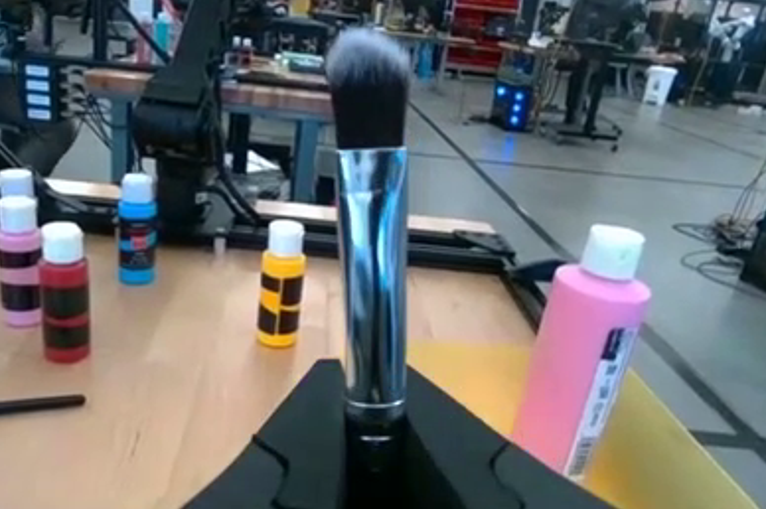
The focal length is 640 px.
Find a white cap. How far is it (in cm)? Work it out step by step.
Location: (612, 247)
Edge pixels: (606, 276), (618, 228)
Span in pixels = √((618 − 606)² + (276 − 228)²) = 49 px
Actual span ≈ 2.6 cm
Distance from the camera = focal length × actual span ÷ span in pixels = 640 × 2.6 ÷ 49 = 34.0 cm
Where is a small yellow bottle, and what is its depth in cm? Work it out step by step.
Location: (283, 265)
Edge pixels: (274, 346), (288, 221)
Span in pixels = √((288 − 274)² + (346 − 221)²) = 126 px
Actual span ≈ 10.1 cm
Distance from the camera = focal length × actual span ÷ span in pixels = 640 × 10.1 ÷ 126 = 51.3 cm
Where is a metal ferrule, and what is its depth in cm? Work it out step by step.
Location: (372, 168)
Edge pixels: (373, 150), (373, 423)
Span in pixels = 423 − 150 = 273 px
Actual span ≈ 3.5 cm
Distance from the camera = focal length × actual span ÷ span in pixels = 640 × 3.5 ÷ 273 = 8.2 cm
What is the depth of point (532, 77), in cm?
560.8
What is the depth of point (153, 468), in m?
0.37
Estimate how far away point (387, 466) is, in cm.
8.3
